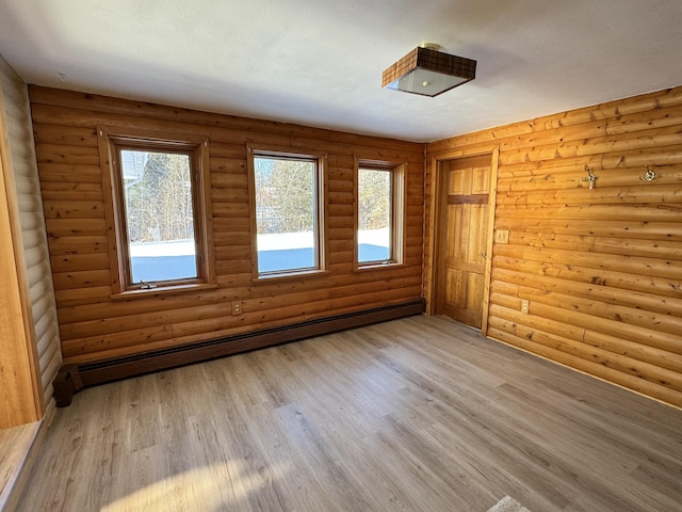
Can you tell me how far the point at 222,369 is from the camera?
305 cm

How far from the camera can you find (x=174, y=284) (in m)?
3.11

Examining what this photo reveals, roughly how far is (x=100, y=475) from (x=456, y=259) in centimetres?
401

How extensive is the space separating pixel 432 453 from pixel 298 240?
8.26 feet

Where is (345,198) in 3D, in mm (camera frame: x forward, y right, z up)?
(3951, 58, 691)

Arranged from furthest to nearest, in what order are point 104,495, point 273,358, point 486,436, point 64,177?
point 273,358
point 64,177
point 486,436
point 104,495

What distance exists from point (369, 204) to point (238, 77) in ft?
7.80

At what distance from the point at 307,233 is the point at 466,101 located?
6.88 ft

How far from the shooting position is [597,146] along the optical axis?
110 inches

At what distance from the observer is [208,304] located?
127 inches

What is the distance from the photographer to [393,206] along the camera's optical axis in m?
4.52

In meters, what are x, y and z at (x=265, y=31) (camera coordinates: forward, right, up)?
(1.69, -0.39, 1.16)

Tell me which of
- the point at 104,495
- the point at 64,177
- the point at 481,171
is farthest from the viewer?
the point at 481,171

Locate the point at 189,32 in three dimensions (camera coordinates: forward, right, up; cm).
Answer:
(169, -79, 116)

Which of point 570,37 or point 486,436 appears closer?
point 570,37

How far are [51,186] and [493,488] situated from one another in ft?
11.9

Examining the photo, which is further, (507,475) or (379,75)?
(379,75)

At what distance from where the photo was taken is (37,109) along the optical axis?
2432mm

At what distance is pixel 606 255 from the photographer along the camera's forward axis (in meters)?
2.79

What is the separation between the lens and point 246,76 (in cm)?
224

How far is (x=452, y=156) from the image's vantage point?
4.15 metres

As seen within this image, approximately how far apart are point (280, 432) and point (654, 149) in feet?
11.3
